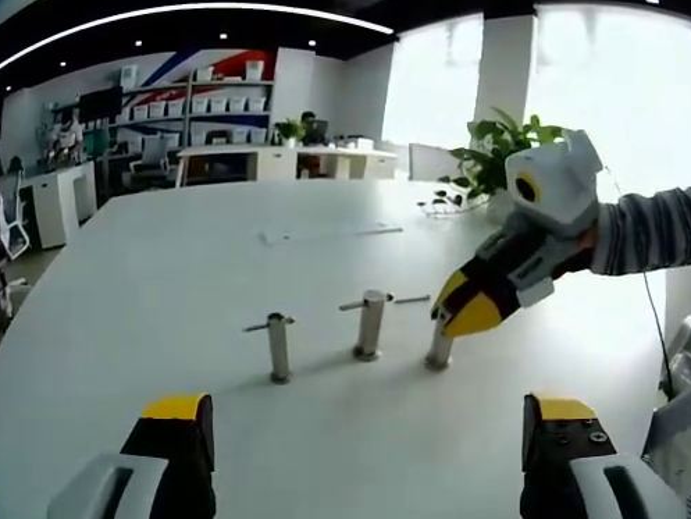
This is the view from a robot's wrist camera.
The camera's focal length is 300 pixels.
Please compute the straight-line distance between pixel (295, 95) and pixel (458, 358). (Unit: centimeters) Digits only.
567.1
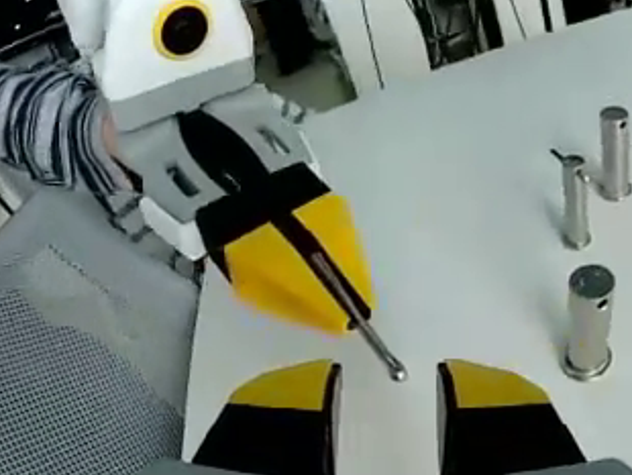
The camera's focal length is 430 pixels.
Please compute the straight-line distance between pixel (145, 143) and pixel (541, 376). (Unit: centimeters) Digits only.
22.0
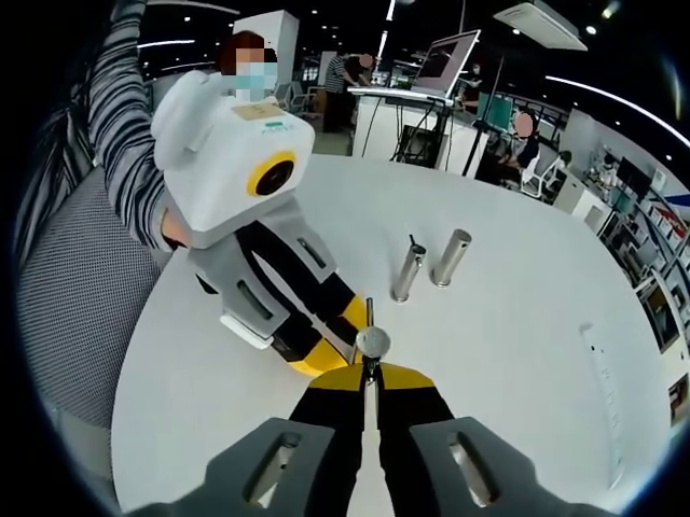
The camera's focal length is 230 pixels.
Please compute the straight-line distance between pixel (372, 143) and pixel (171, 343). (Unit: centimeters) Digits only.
201.9
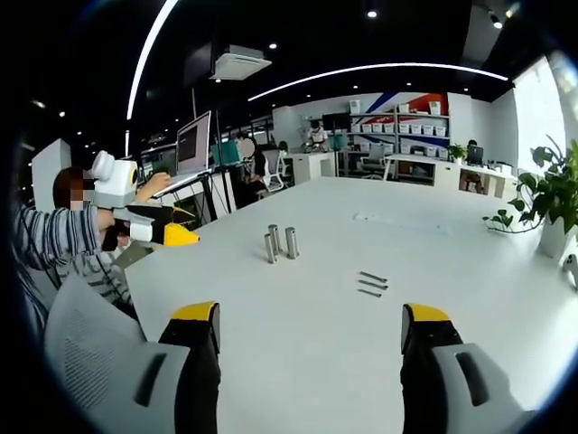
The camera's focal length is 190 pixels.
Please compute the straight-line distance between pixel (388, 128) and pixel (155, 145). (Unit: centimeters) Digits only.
640.9
